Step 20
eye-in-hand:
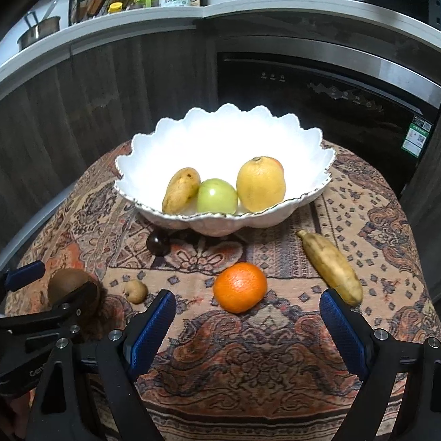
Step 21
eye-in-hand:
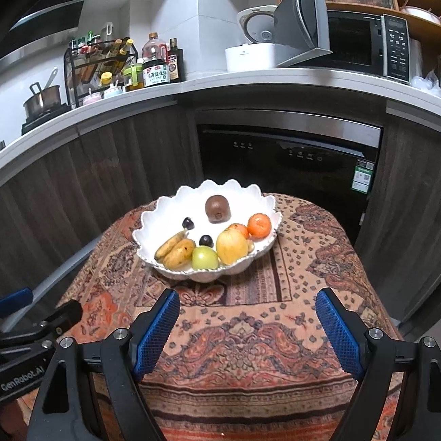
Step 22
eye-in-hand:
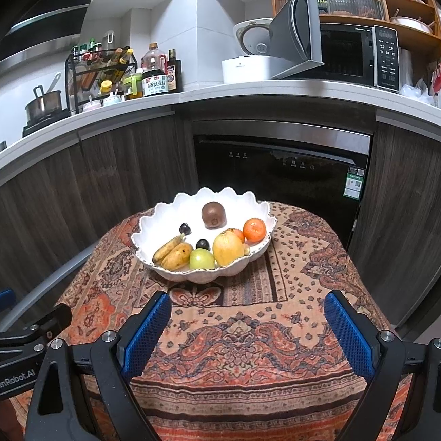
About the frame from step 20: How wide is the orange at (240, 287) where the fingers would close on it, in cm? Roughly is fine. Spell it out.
Four centimetres
